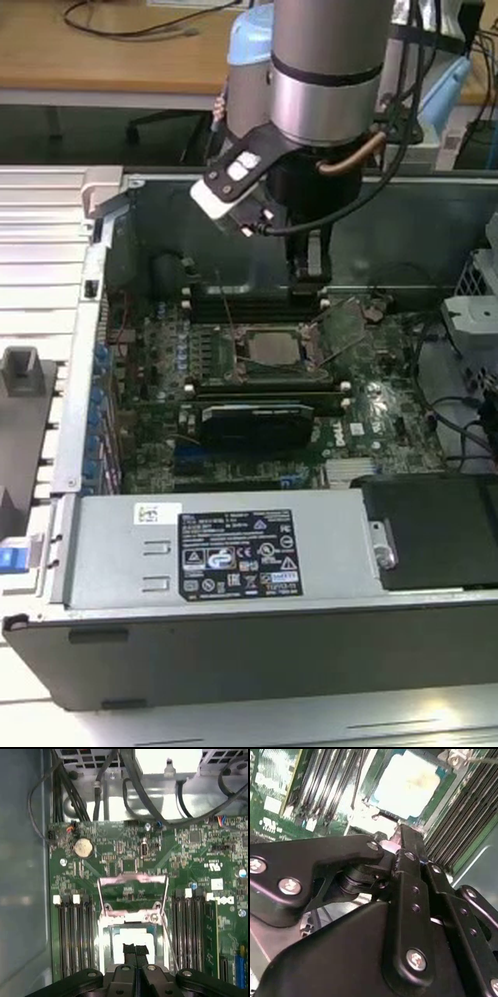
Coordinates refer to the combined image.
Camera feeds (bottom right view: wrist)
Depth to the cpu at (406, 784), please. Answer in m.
0.199 m.
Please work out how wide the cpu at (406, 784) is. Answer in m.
0.044 m.
